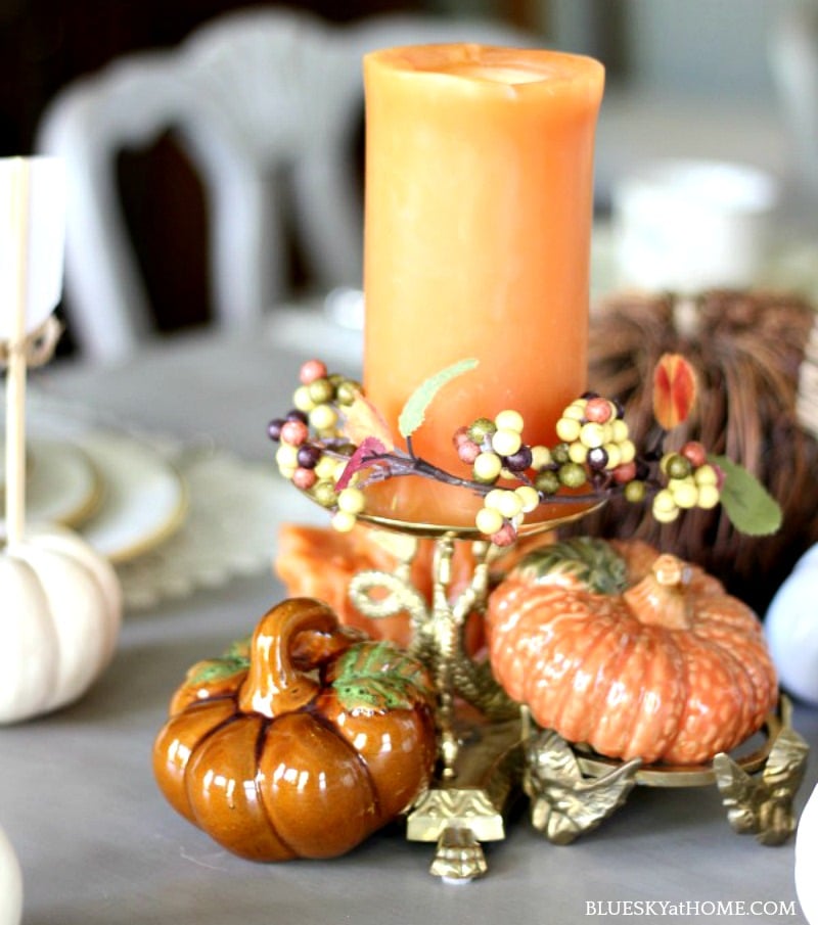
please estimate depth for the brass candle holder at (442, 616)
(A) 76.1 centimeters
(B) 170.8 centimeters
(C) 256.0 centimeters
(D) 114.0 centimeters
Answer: A
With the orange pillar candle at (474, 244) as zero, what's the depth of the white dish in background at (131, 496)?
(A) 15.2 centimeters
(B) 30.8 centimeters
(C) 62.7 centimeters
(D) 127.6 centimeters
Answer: B
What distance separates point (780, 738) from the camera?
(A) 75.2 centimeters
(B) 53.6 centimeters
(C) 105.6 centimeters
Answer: A
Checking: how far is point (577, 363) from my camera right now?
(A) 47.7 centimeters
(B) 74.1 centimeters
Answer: B
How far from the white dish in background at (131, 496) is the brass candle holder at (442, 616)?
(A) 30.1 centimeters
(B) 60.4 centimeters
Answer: A
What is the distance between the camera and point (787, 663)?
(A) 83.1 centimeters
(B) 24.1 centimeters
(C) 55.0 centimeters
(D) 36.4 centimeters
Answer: A
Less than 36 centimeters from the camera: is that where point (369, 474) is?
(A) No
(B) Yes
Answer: A
